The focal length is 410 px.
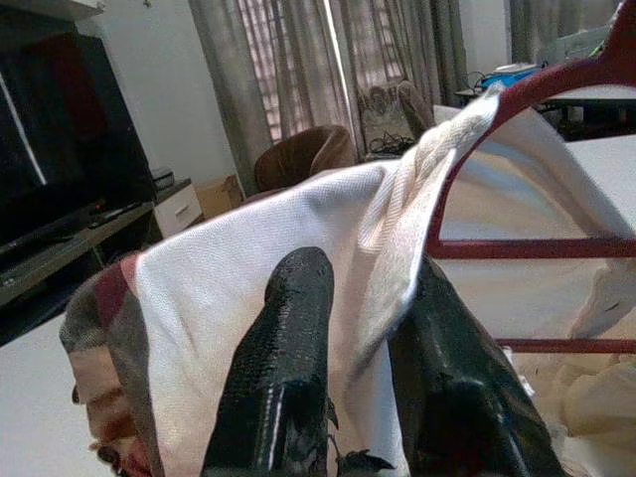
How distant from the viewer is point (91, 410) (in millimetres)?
168

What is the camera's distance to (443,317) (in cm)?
6.6

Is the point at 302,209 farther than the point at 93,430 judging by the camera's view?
No

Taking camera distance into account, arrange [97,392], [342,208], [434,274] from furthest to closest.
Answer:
[97,392] → [342,208] → [434,274]

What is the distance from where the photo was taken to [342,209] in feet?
0.379

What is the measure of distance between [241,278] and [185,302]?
0.83 inches

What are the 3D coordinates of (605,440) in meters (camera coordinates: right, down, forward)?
(0.154, 0.112, 0.218)

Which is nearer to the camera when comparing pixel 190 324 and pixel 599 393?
pixel 190 324

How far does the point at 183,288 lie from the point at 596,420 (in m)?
0.237

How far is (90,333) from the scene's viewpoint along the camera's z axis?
5.97 inches

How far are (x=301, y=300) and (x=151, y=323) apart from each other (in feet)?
0.262

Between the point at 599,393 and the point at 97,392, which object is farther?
the point at 599,393

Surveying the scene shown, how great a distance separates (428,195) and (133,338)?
106mm

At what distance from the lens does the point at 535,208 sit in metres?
0.141

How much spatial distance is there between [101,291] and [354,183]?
9.4 centimetres

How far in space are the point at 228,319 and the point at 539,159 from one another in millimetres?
113

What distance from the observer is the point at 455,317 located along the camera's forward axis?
0.066m

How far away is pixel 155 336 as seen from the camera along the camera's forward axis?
130 mm

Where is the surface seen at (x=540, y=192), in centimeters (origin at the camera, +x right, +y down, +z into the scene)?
(7.5, -1.5, 13.8)

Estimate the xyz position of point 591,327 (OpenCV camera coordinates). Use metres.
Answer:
(0.115, 0.040, 0.171)

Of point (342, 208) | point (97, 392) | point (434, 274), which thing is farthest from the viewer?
point (97, 392)

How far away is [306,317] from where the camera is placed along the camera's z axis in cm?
6.9

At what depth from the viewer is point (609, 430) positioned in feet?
0.721
